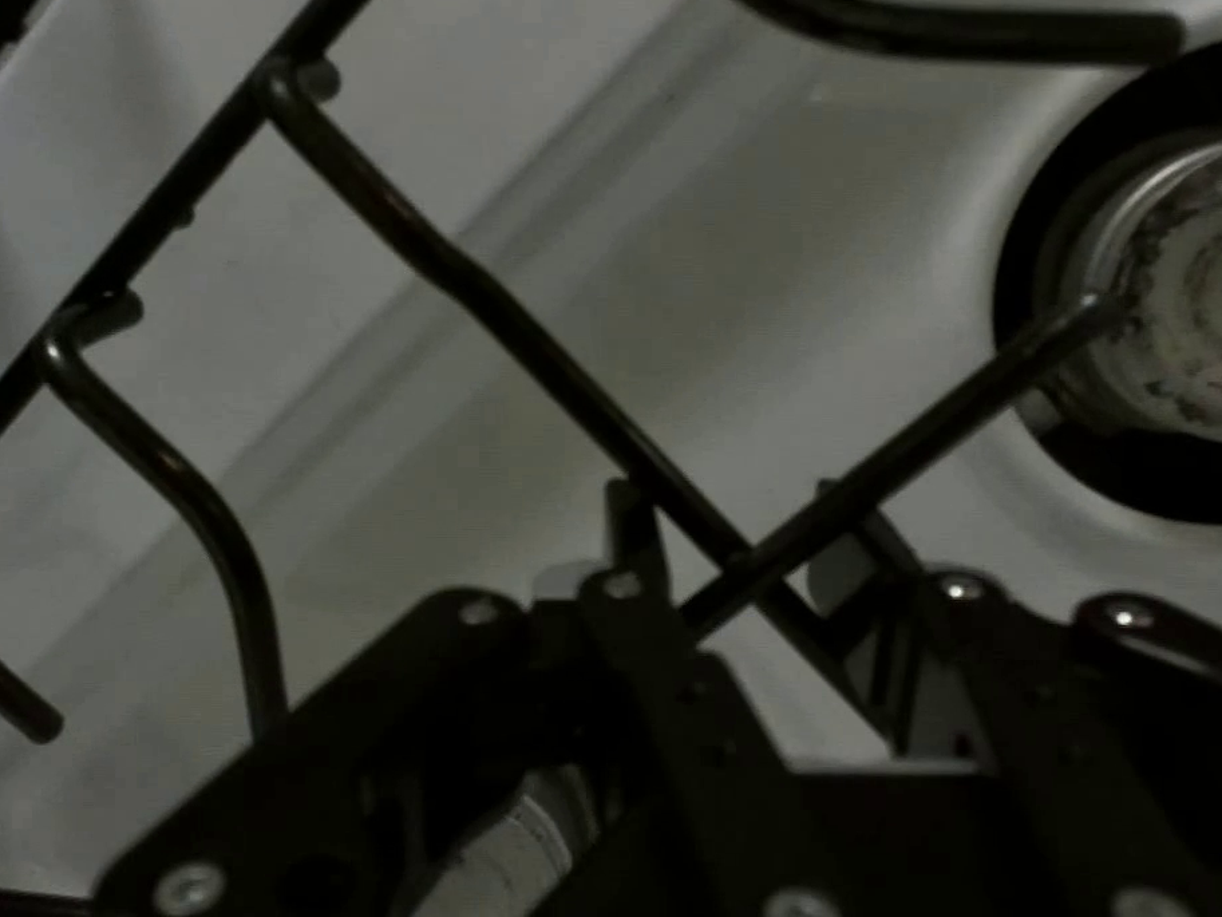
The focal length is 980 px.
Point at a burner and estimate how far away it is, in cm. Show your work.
Position in the image: (1213, 198)
Edges: (1197, 52), (1197, 521)
Size in pixels = 521 - 52 = 469 px
True size: about 9.8 cm
Depth = focal length * true size / size in pixels = 980 * 9.8 / 469 = 20.5 cm
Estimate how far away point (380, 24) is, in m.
0.193
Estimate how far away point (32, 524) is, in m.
0.236
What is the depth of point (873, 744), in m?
0.243
